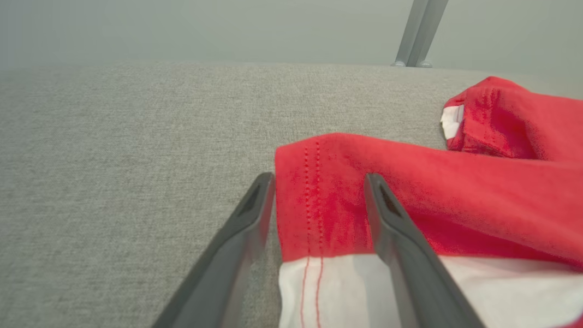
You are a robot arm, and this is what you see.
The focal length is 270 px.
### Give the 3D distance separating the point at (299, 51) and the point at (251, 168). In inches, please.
I'd say 17.7in.

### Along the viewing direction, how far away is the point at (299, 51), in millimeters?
Maybe 537mm.

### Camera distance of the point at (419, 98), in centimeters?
Estimated at 21.8cm.

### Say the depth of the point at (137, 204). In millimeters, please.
Its depth is about 137mm.

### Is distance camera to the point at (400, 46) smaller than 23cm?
Nope.

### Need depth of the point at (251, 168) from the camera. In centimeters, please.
Close to 15.4cm.

